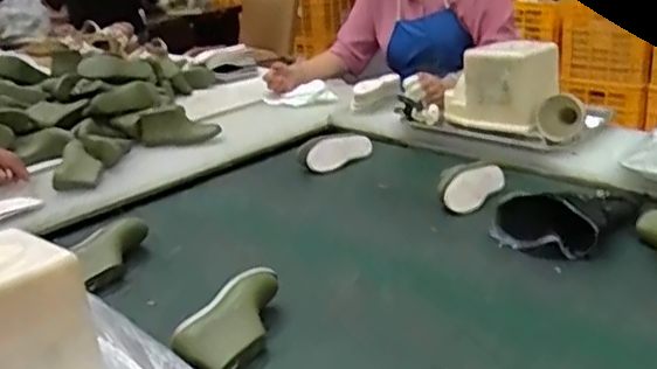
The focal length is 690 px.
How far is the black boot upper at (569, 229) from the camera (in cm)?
109.7
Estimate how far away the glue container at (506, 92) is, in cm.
143.1
